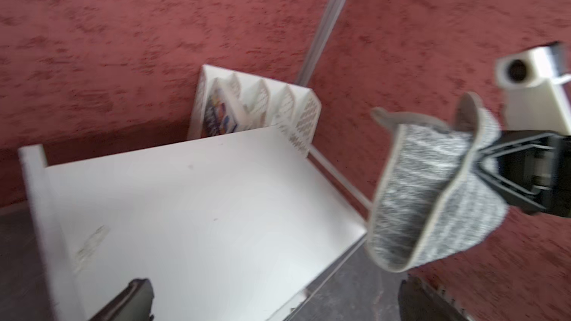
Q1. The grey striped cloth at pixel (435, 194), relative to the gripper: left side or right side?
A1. Right

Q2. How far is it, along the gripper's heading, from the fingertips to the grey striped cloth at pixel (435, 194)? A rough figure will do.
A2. About 103 mm

